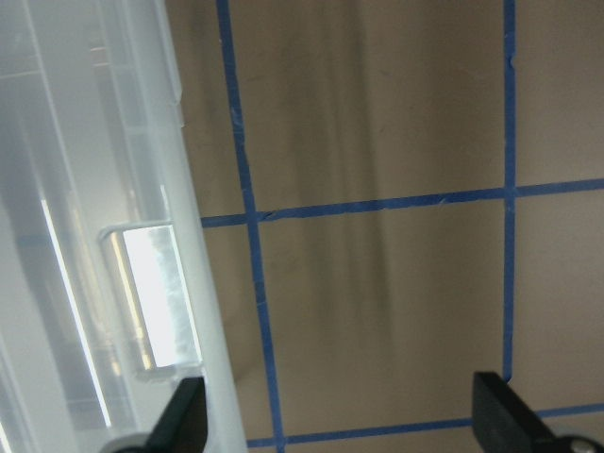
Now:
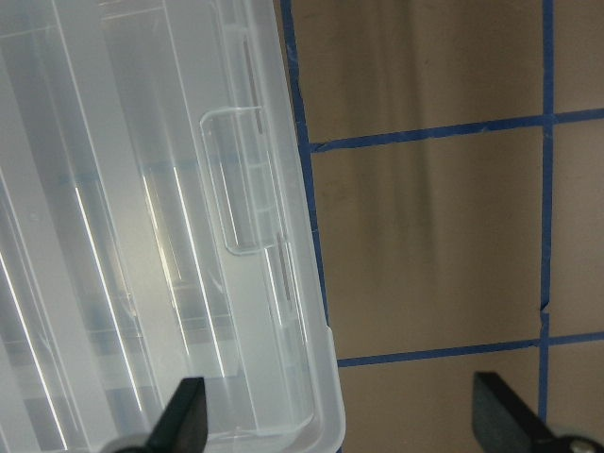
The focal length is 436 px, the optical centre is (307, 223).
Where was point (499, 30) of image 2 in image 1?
[459, 99]
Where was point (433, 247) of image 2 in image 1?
[390, 321]
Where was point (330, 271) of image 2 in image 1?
[280, 345]
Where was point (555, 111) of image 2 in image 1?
[517, 184]
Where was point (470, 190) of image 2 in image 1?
[428, 263]
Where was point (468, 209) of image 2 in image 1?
[426, 282]
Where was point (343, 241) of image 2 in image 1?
[293, 314]
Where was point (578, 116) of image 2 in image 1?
[541, 189]
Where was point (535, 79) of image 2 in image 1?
[497, 151]
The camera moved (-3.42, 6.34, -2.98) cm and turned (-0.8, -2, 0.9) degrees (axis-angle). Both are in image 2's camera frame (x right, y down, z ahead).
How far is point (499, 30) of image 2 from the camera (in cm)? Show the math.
Same point in image 1: (459, 99)
Lens distortion: small
Without the rotation = (459, 99) rotated by (0.8, 2, -0.9) degrees = (475, 88)
Disparity in y = 88 - 30 = 58 px
Pixels from centre = 88 - 223 = -135 px
Depth = (focal length · move down - pixels from centre · move ahead) / disparity = (436 · 6.34 - (-135) · (-2.98)) / 58 = (2764.24 - 402.3) / 58 = 2361.94 / 58 = 40.7 cm
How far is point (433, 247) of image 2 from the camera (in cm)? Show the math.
Same point in image 1: (390, 321)
Lens distortion: small
Without the rotation = (390, 321) rotated by (0.8, 2, -0.9) degrees = (407, 314)
Disparity in y = 314 - 247 = 67 px
Pixels from centre = 314 - 223 = 91 px
Depth = (focal length · move down - pixels from centre · move ahead) / disparity = (436 · 6.34 - 91 · (-2.98)) / 67 = (2764.24 - (-271.18)) / 67 = 3035.42 / 67 = 45.3 cm
